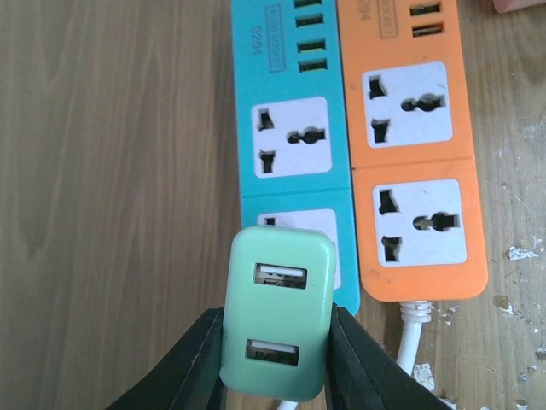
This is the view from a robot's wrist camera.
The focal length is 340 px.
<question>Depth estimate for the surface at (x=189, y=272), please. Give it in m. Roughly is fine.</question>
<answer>0.18 m</answer>
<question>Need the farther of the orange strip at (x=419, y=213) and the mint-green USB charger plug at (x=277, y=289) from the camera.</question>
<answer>The orange strip</answer>
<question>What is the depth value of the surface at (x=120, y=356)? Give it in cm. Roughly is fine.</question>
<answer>19 cm</answer>
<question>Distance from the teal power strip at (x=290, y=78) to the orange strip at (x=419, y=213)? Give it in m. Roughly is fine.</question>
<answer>0.08 m</answer>
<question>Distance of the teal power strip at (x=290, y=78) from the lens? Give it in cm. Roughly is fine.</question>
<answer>15 cm</answer>
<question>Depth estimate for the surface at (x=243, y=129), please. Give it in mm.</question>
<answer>152 mm</answer>
